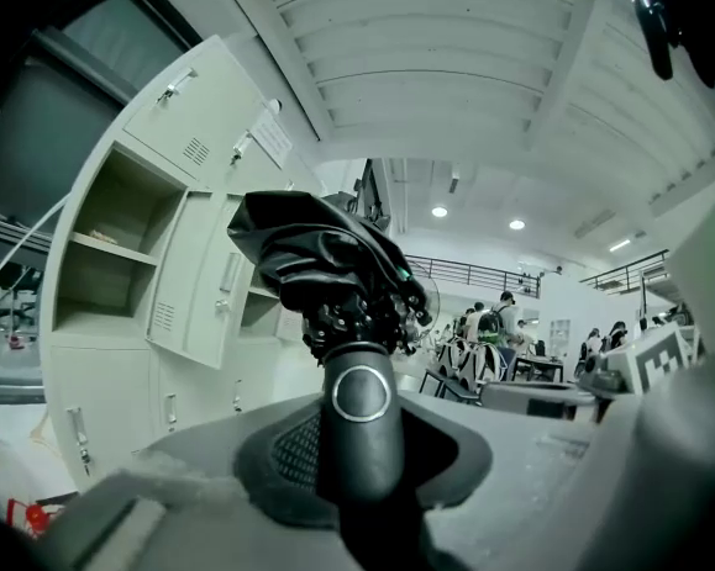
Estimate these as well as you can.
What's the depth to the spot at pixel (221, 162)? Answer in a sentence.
From where the picture was taken, the spot at pixel (221, 162) is about 44.3 cm away.
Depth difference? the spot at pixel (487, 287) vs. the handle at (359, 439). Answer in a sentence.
The difference in camera distance, the spot at pixel (487, 287) minus the handle at (359, 439), is 548.9 cm.
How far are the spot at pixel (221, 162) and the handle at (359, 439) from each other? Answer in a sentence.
Taking depth into account, the spot at pixel (221, 162) and the handle at (359, 439) are 72.6 cm apart.
